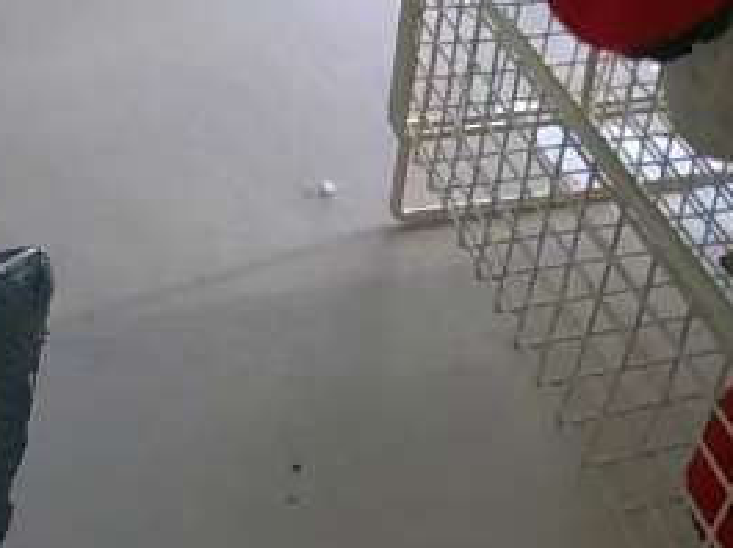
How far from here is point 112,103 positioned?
1.244ft

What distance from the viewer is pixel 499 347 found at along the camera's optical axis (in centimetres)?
30.8

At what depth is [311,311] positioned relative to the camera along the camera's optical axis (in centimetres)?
31.4

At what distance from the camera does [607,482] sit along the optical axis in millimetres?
276

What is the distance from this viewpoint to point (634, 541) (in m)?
0.265

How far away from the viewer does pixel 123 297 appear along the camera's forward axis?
0.313 meters

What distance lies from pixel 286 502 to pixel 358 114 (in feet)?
0.525

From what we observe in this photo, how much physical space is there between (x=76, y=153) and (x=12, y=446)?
11.01 inches

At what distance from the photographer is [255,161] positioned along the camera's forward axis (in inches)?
14.19

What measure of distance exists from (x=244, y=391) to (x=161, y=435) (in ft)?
0.082

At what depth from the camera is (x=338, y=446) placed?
282 millimetres

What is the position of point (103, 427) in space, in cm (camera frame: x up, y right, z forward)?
(-3.9, -6.7, 28.1)

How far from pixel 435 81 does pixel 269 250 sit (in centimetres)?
7.2

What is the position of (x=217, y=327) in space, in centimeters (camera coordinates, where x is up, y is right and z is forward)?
(-1.5, -4.2, 30.8)

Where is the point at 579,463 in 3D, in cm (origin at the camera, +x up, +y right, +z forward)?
(-4.7, 5.4, 28.0)

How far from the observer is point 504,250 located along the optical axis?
335mm
